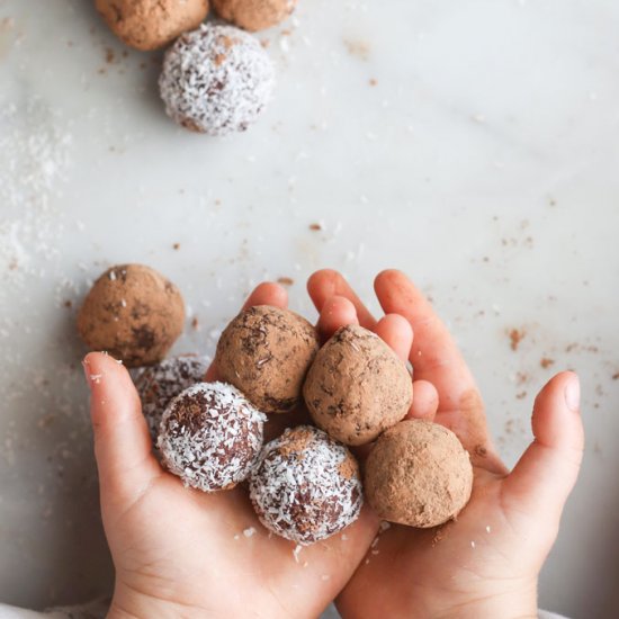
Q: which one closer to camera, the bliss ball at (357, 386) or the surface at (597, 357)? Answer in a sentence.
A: Between the bliss ball at (357, 386) and the surface at (597, 357), the one closer to the camera is the bliss ball at (357, 386).
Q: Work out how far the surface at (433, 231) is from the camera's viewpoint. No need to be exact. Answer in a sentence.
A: The depth of the surface at (433, 231) is 17 inches.
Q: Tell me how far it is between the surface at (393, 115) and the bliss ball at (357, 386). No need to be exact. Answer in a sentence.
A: The segment joining the surface at (393, 115) and the bliss ball at (357, 386) has a length of 5 inches.
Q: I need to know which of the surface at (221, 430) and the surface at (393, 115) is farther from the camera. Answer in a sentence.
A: Of the surface at (221, 430) and the surface at (393, 115), the one sitting further away is the surface at (393, 115).
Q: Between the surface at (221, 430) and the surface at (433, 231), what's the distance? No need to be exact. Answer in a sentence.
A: Measured point to point, the surface at (221, 430) and the surface at (433, 231) are 5 inches apart.
